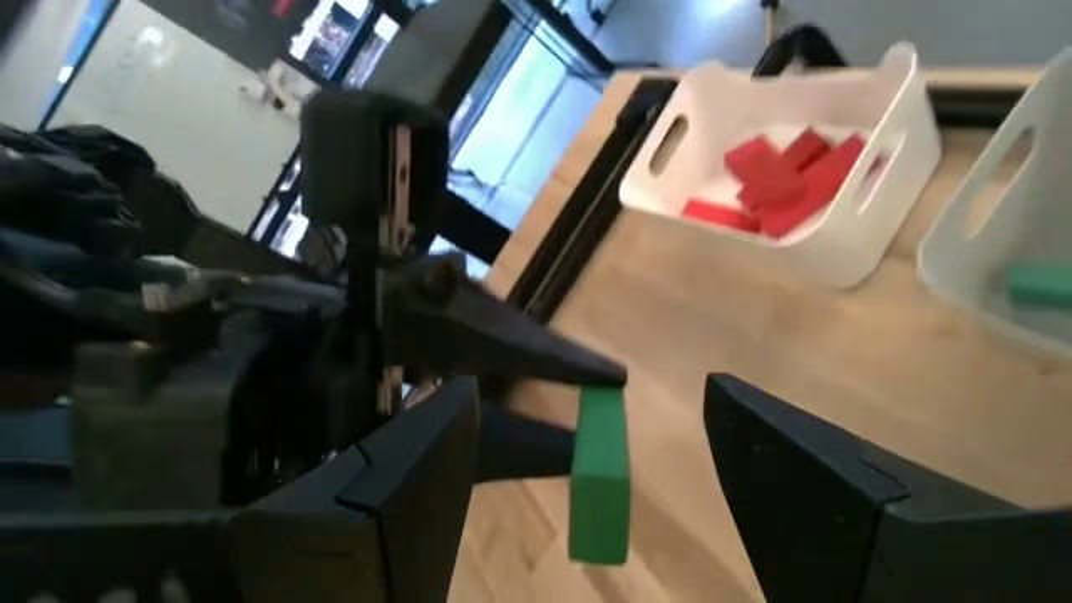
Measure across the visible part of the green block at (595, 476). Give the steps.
Actual span ≈ 1.3 cm
Edges: (572, 476), (628, 476)
Span in pixels = 628 - 572 = 56 px
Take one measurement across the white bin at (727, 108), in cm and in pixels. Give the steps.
Actual span ≈ 20.6 cm
Edges: (677, 90), (924, 186)
Span in pixels = sqrt((924 - 677)^2 + (186 - 90)^2) = 265 px
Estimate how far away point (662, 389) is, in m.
0.444
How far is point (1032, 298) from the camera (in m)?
0.271
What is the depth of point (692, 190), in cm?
49.0
